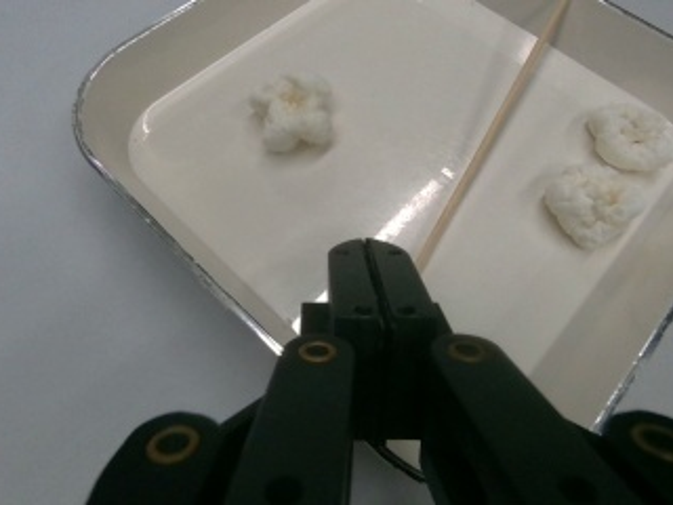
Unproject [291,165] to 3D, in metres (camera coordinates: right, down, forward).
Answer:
(-0.013, -0.025, 0.133)

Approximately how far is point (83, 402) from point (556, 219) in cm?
13.2

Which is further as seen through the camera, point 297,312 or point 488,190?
point 488,190

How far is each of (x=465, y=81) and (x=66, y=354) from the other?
0.467 ft

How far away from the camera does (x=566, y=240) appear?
12.9cm

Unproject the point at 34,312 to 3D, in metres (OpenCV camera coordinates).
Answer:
(-0.076, 0.015, 0.110)

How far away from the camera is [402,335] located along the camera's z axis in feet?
0.25

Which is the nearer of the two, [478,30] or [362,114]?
[362,114]

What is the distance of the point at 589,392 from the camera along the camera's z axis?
4.37 inches

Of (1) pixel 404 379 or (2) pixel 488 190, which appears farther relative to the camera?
(2) pixel 488 190

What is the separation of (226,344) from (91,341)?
33 millimetres

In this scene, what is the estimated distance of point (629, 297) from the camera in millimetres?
122

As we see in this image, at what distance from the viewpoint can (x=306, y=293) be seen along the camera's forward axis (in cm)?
11.7

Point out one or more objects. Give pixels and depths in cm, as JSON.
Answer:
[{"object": "thin wooden skewer", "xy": [488, 148], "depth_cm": 14.1}]

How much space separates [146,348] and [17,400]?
3.0cm

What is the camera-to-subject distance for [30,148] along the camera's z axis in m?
0.13

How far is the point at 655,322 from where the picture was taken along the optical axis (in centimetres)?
11.8

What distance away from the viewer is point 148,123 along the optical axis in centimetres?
13.5
